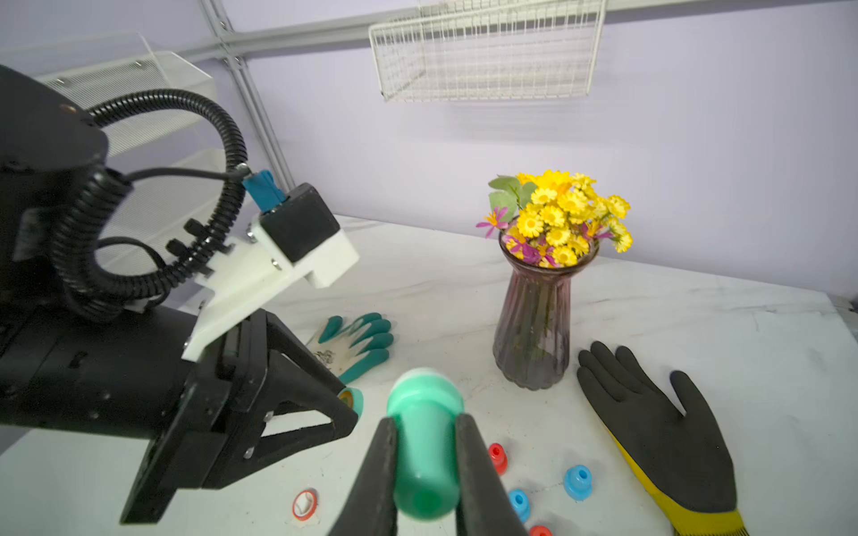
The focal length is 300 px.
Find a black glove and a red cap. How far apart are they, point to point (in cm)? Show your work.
Black glove: at (675, 449), depth: about 33.0 cm
Red cap: at (502, 454), depth: about 33.4 cm
Gap in the image plane: about 19.0 cm
Depth gap = 33.4 - 33.0 = 0.4 cm
Total distance = sqrt(gap in the image plane^2 + depth gap^2) = sqrt(19.0^2 + 0.4^2) = 19.0 cm
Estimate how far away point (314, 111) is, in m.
0.693
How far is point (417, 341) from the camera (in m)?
0.502
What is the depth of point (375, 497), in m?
0.063
